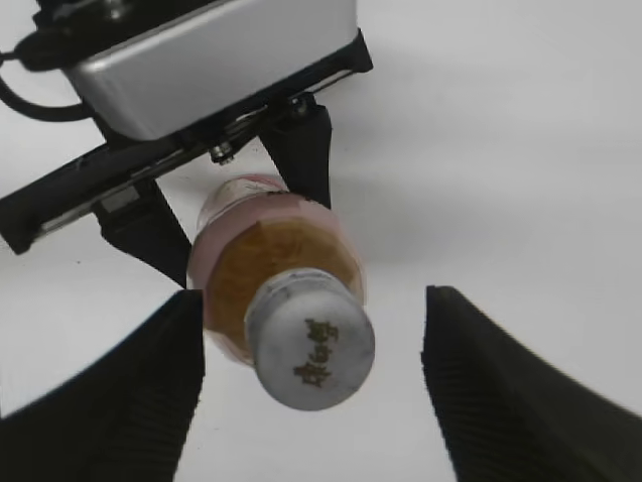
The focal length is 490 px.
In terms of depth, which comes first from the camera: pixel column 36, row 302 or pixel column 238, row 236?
The nearer one is pixel column 238, row 236.

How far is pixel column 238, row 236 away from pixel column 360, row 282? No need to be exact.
45mm

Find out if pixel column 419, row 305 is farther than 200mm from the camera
yes

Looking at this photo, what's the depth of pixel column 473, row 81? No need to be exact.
I'd say 336mm.

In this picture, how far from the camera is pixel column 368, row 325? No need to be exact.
I'd estimate 119mm.

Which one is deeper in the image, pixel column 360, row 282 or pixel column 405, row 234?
Pixel column 405, row 234 is further away.

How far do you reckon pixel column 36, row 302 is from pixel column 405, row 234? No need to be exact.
I'd say 240mm.

